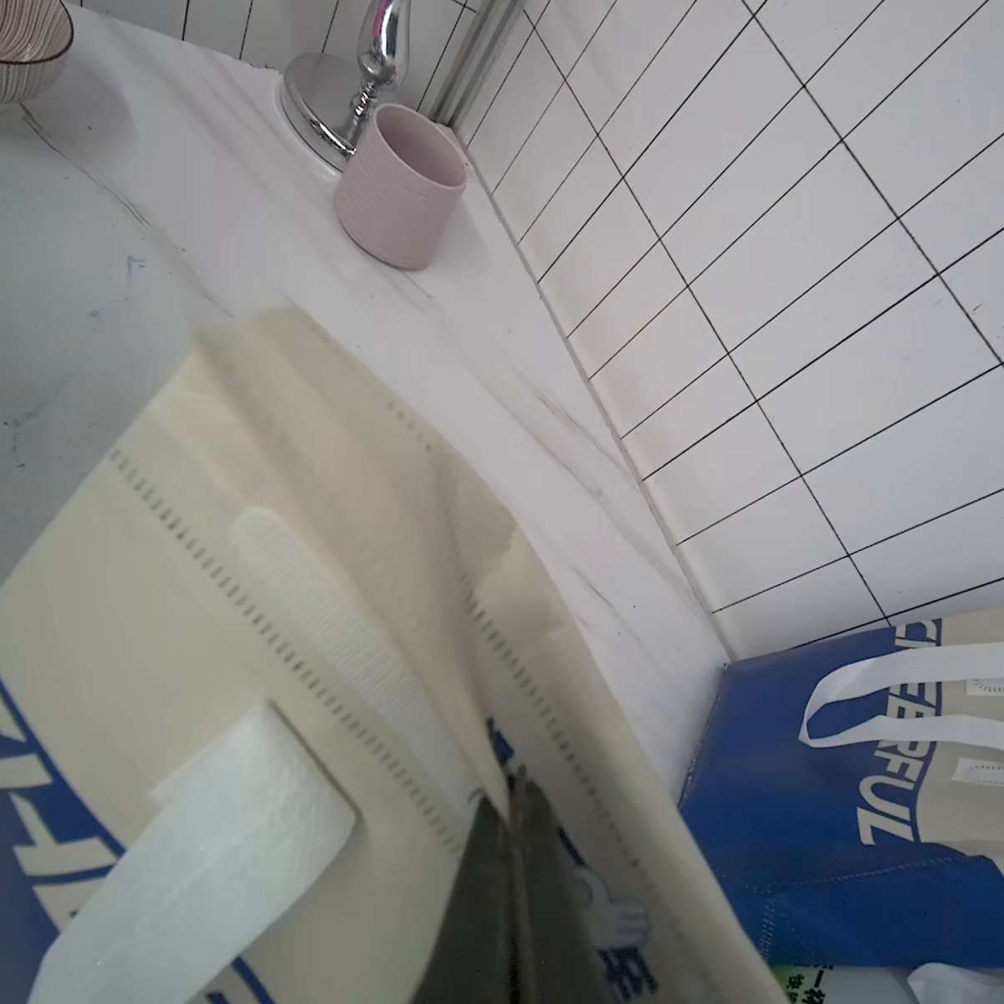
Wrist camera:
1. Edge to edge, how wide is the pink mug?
The real width of the pink mug is roughly 3.7 inches.
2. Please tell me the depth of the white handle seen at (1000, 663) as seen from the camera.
From the lens, the white handle seen at (1000, 663) is about 13.5 inches away.
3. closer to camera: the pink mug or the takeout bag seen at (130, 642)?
Comparing the pink mug with the takeout bag seen at (130, 642), the nearer to the camera is the takeout bag.
